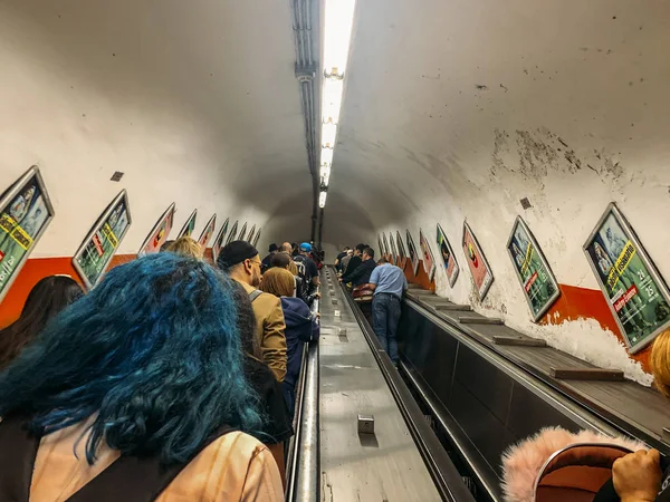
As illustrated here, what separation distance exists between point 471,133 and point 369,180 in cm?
450

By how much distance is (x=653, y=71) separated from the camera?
80.4 inches

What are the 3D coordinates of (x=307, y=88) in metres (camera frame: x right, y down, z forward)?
(-0.28, -1.68, 4.20)

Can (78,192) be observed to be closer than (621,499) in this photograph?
No

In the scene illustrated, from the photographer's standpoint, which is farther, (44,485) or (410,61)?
(410,61)

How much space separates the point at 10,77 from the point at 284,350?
209cm

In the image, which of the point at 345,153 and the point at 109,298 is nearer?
the point at 109,298

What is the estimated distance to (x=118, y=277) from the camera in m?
0.89

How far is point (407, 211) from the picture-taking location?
841cm

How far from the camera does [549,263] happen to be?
146 inches

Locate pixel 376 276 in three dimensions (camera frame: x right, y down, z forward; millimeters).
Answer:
(668, 401, 6453)

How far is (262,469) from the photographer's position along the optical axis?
0.75 metres

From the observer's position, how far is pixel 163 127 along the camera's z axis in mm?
3709

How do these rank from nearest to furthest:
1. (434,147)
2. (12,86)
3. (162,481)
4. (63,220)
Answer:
(162,481)
(12,86)
(63,220)
(434,147)

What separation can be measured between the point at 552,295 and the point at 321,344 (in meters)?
2.31

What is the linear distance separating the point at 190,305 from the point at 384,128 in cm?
455

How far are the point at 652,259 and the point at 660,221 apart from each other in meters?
0.24

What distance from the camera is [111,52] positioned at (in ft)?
8.45

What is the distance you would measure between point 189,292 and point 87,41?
7.60 ft

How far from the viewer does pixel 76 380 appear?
81 centimetres

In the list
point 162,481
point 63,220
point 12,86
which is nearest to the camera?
point 162,481

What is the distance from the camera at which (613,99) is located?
2.34 m

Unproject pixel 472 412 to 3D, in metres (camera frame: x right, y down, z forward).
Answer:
(1.32, 1.55, 3.89)
